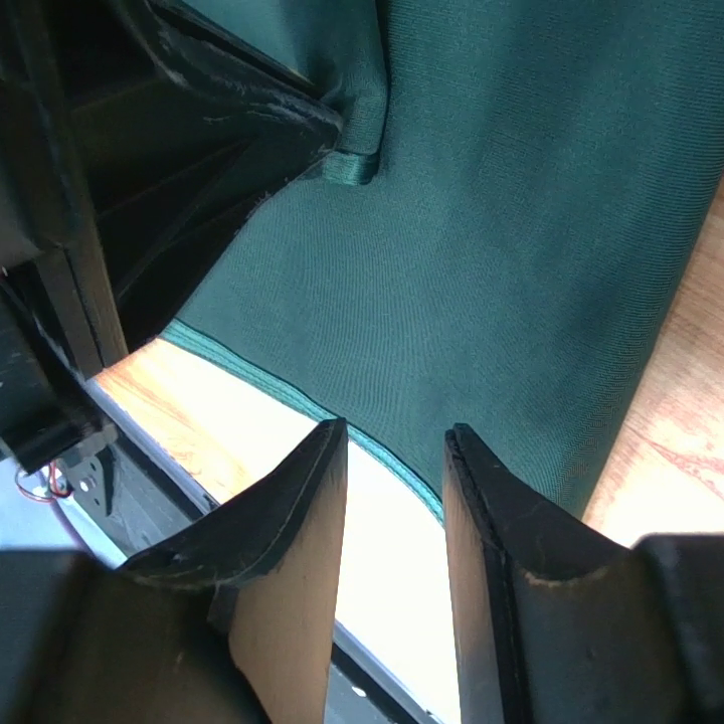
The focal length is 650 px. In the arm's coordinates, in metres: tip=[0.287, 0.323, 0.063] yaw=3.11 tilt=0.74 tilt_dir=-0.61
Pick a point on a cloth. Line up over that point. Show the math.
Cloth: at (435, 298)
Where the gripper would land: (490, 358)
Error right in the image ≈ -0.019 m
Error up in the image ≈ 0.012 m
Image right, in the arm's axes = (cos(yaw), sin(yaw)) = (cos(3.11), sin(3.11)) = (-1.000, 0.032)
Image up, in the arm's axes = (-sin(yaw), cos(yaw)) = (-0.032, -1.000)
Move = error right × image right + error up × image up = -0.019 × (-1.000, 0.032) + 0.012 × (-0.032, -1.000) = (0.019, -0.013) m
Target = tip + move = (0.287, 0.323) + (0.019, -0.013) = (0.306, 0.310) m
Distance to move = √(0.019² + (-0.013)²) = 0.023 m
Already lined up (within 0.02 m)? 0.023 ≥ 0.02, so no
